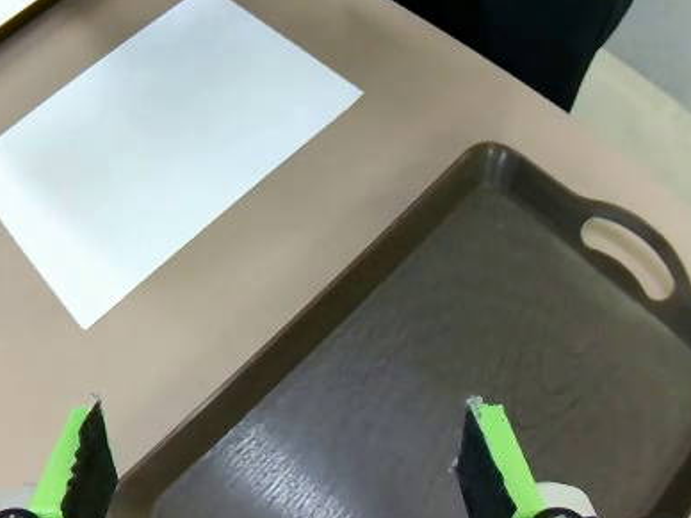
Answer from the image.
<question>Guess how far the spot at (303, 72) is from the lens.</question>
<answer>Approx. 0.47 m.</answer>
<question>Tell me: the spot at (161, 2) or the spot at (189, 299), which is nearer the camera?</question>
<answer>The spot at (189, 299).</answer>
<question>Tell me the distance from the camera to the spot at (431, 394).</question>
<answer>Approx. 0.39 m.</answer>
<question>What's the distance to the spot at (460, 314) from the camera position?</question>
<answer>Approx. 0.41 m.</answer>
<question>What's the camera depth reading for the spot at (526, 275)?</question>
<answer>Approx. 0.42 m.</answer>
<question>What's the distance to the spot at (234, 296) from the camera position?</question>
<answer>Approx. 0.41 m.</answer>
